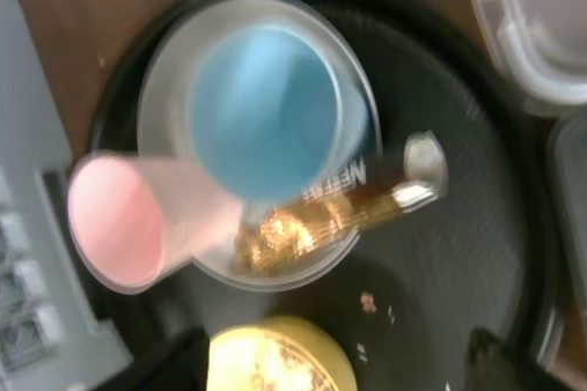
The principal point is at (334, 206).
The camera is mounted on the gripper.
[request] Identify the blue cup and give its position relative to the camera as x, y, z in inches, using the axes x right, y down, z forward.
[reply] (-1.0, -1.6, 6.6)
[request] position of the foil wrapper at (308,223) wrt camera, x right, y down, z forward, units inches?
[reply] (-0.6, 0.4, 8.9)
